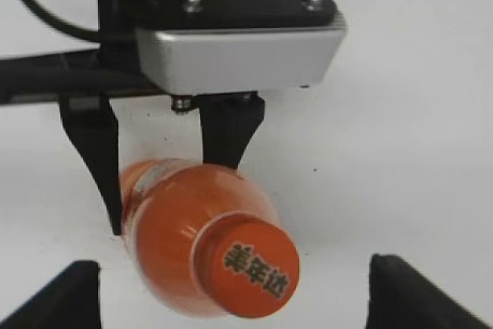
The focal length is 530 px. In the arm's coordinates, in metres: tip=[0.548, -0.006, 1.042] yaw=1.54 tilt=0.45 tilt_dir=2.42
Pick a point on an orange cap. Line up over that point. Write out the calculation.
Orange cap: pixel (255, 266)
Where the gripper would land: (199, 265)
Offset right in the image ~ 0.015 m
Offset up in the image ~ -0.001 m
Image right, in the arm's axes = (cos(yaw), sin(yaw)) = (cos(1.54), sin(1.54)) = (0.031, 1.000)
Image up, in the arm's axes = (-sin(yaw), cos(yaw)) = (-1.000, 0.031)
Move = offset right * image right + offset up * image up = 0.015 * (0.031, 1.000) + (-0.001) * (-1.000, 0.031) = (0.001, 0.015) m
Goal = tip + move = (0.548, -0.006) + (0.001, 0.015) = (0.549, 0.009) m
Distance to move = sqrt(0.001**2 + 0.015**2) = 0.015 m
Lined up to begin with (within 0.02 m)? 0.015 < 0.02, so yes
